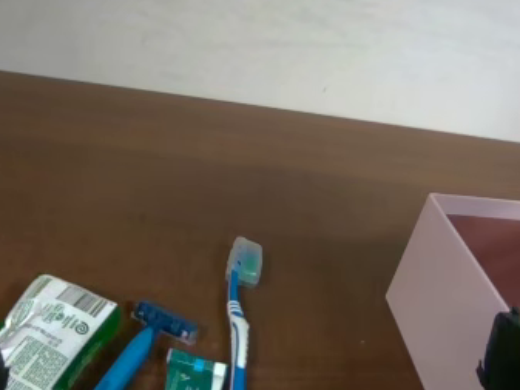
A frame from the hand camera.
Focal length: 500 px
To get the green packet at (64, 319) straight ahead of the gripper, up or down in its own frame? Down
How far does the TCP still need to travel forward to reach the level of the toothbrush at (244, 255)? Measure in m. 0.224 m
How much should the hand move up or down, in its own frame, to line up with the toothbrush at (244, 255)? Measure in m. 0.144 m down
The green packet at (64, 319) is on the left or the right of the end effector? Left
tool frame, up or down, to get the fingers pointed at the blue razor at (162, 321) Down
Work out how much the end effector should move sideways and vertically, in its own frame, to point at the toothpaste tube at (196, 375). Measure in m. 0.028 m left, 0.149 m down
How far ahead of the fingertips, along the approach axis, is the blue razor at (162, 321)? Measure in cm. 15.7 cm
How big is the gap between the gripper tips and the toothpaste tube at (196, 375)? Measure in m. 0.195 m
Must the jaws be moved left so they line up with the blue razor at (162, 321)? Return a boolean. True
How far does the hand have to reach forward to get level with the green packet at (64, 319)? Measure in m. 0.128 m
